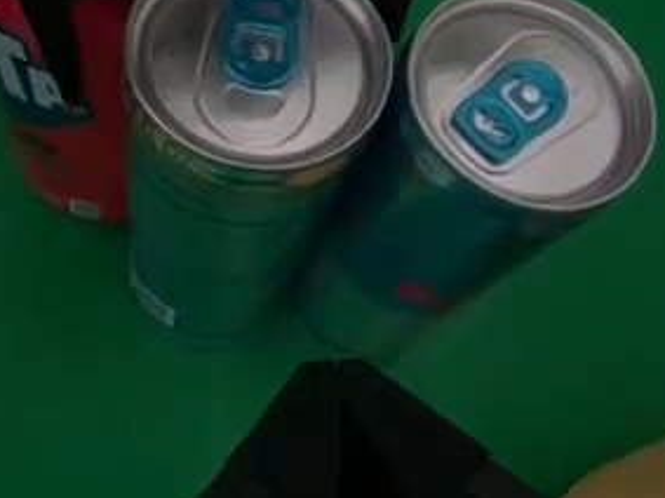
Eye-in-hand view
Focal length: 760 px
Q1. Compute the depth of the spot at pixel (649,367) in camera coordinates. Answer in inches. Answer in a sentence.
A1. The spot at pixel (649,367) has a depth from the camera of 11.6 in.

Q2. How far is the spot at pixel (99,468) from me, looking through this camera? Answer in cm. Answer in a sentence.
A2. Seen from the camera, the spot at pixel (99,468) lies at a depth of 23.6 cm.

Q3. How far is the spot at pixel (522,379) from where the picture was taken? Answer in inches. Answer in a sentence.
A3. From the viewpoint of this photo, the spot at pixel (522,379) is 11.1 in away.

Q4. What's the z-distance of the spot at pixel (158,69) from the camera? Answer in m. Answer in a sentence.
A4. The spot at pixel (158,69) has a depth from the camera of 0.144 m.

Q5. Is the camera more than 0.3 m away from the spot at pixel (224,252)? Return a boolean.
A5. False

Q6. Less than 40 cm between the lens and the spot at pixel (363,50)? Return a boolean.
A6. True

